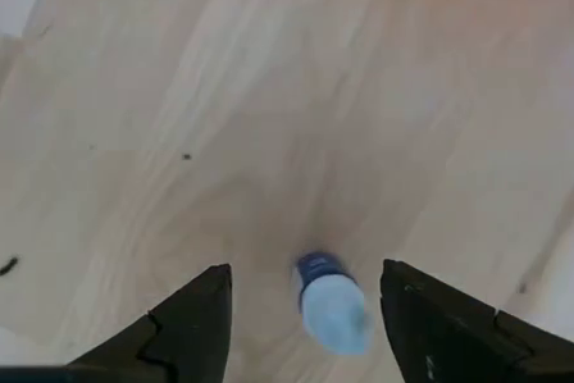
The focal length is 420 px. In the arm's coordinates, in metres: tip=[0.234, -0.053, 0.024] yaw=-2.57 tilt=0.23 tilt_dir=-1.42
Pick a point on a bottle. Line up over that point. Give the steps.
Bottle: at (332, 301)
Going straight down, the gripper lands at: (285, 242)
Gap right in the image ≈ 0.010 m
Gap up in the image ≈ -0.011 m
Image right, in the arm's axes = (cos(yaw), sin(yaw)) = (cos(-2.57), sin(-2.57)) = (-0.841, -0.541)
Image up, in the arm's axes = (-sin(yaw), cos(yaw)) = (0.541, -0.841)
Move = gap right * image right + gap up * image up = 0.010 * (-0.841, -0.541) + (-0.011) * (0.541, -0.841) = (-0.014, 0.004) m
Target = tip + move = (0.234, -0.053) + (-0.014, 0.004) = (0.220, -0.049) m
Distance to move = sqrt((-0.014)^2 + 0.004^2) = 0.015 m
Already lined up (within 0.02 m)? 0.015 < 0.02, so yes
